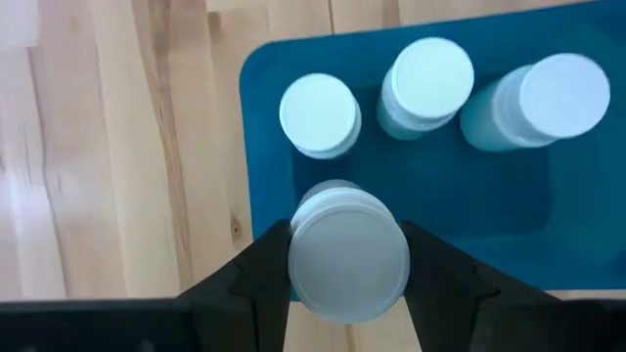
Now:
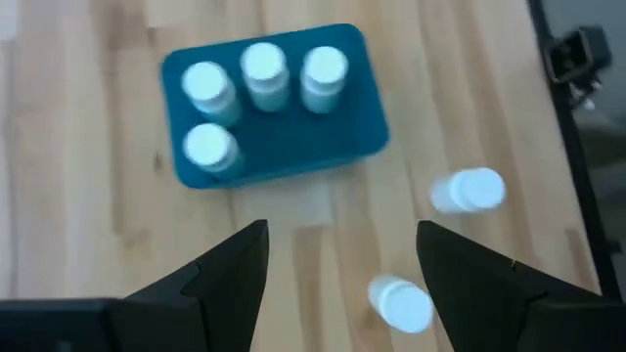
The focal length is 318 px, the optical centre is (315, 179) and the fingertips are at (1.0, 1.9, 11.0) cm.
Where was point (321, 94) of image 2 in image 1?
[520, 142]
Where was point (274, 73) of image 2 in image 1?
[452, 110]
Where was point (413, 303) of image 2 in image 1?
out of view
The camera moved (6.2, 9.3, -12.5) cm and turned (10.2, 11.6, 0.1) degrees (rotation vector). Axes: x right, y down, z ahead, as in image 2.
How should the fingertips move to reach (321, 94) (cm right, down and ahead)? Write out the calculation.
Match in image 1: (520, 142)
Lens distortion: small
Corrected for the turn = (520, 142) rotated by (-10.2, -11.6, -0.1) degrees = (438, 200)
Shift in x = 438 − 321 = 117 px
Pixels from centre = 438 − 315 = 123 px
Depth = (focal length × move right − pixels from centre × move ahead) / shift = (318 × 6.2 − 123 × (-12.5)) / 117 = (1971.6 − (-1537.5)) / 117 = 3509.1 / 117 = 30.0 cm
Right of the camera = (x − centre x) × depth / focal length = (321 − 315) × 30.0 / 318 = 0.6 cm
Down from the camera = (y − centre y) × depth / focal length = (94 − 179) × 30.0 / 318 = -8.0 cm
From the fingertips = (right, down, depth) − fingertips = (0.6, -8.0, 30.0) − (1.0, 1.9, 11.0) = (-0.4, -9.9, 19.0) cm
Would the fingertips close on that exact spot? no
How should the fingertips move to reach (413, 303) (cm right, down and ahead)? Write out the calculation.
Match in image 1: out of view, so can't triangulate
Estimated depth ≈ 27.9 cm
Right of the camera = (x − centre x) × depth / focal length = (413 − 315) × 27.9 / 318 = 8.6 cm
Down from the camera = (y − centre y) × depth / focal length = (303 − 179) × 27.9 / 318 = 10.9 cm
From the fingertips = (right, down, depth) − fingertips = (8.6, 10.9, 27.9) − (1.0, 1.9, 11.0) = (7.6, 9.0, 16.9) cm
Would the fingertips close on that exact spot? no
